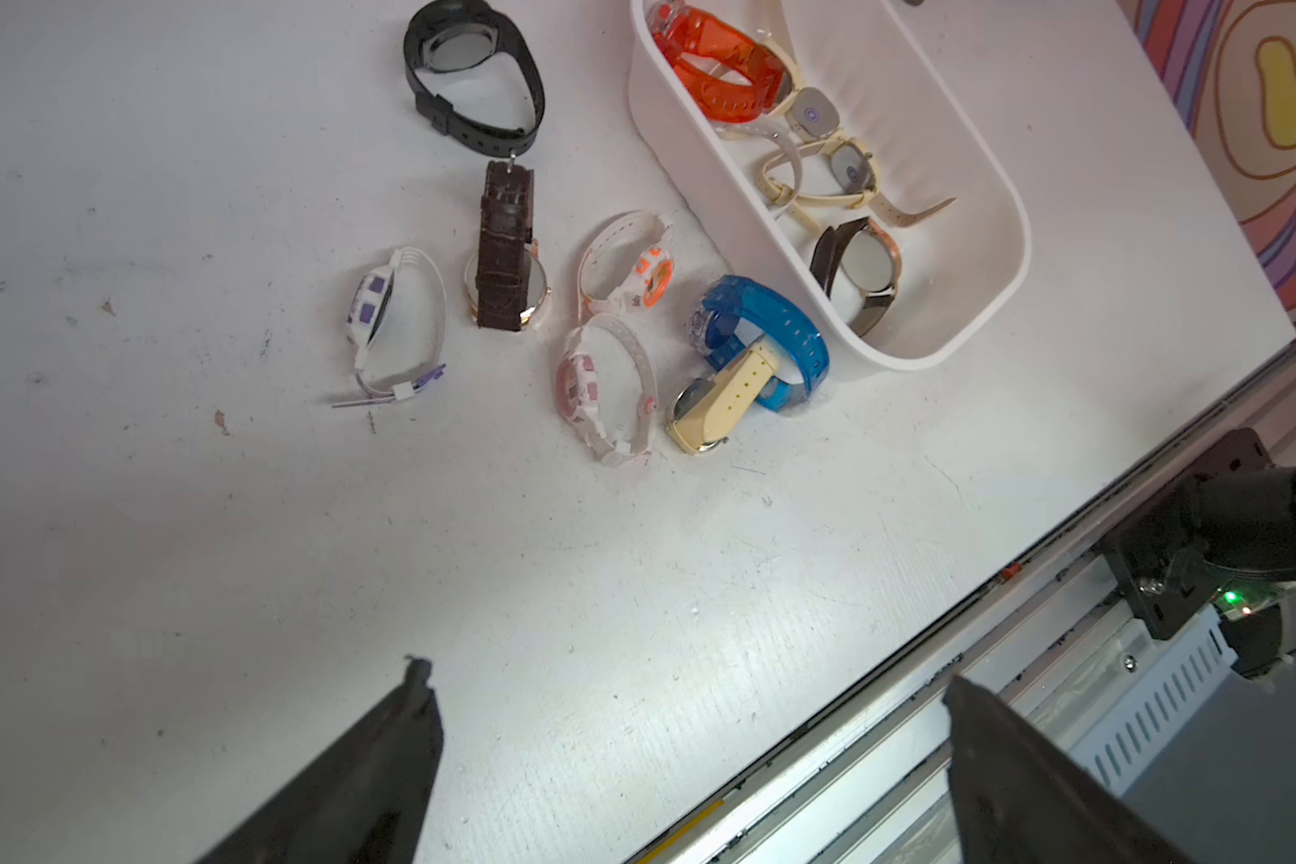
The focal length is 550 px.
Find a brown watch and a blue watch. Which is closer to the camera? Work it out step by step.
Brown watch: at (505, 252), depth ≈ 23.2 cm
Blue watch: at (773, 325), depth ≈ 25.8 cm
Compare the depths: 23.2 < 25.8
Answer: brown watch
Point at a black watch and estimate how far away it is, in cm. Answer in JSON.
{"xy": [477, 65], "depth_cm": 29.8}
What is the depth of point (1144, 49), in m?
0.565
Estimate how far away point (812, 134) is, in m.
0.360
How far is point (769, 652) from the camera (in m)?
0.281
